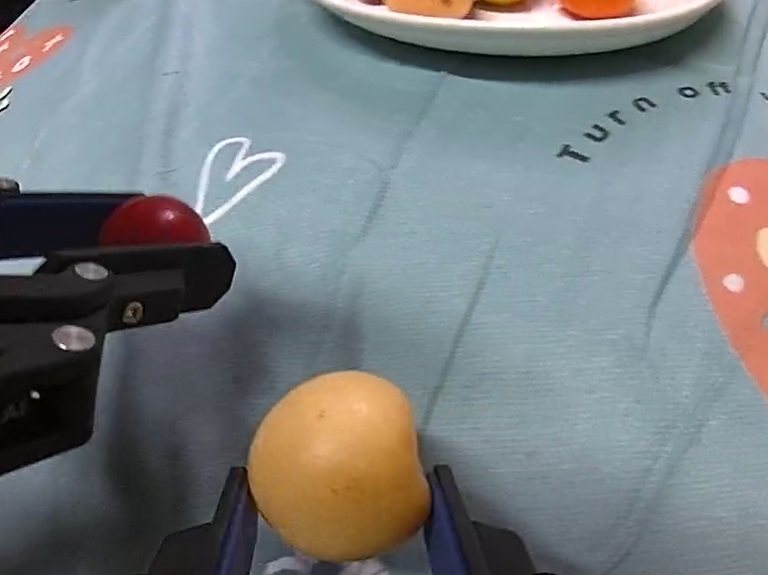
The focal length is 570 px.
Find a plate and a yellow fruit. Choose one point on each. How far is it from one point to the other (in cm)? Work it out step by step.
Plate: pixel (535, 28), depth ≈ 19.3 cm
Yellow fruit: pixel (338, 480), depth ≈ 9.7 cm
Gap in the image plane ≈ 16.7 cm
Depth gap = 19.3 − 9.7 = 9.6 cm
Straight-line distance = √(gap in the image plane² + depth gap²) = √(16.7² + 9.6²) = 19.3 cm
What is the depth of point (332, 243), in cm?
20.3
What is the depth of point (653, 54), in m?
0.218
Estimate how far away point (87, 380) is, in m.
0.080
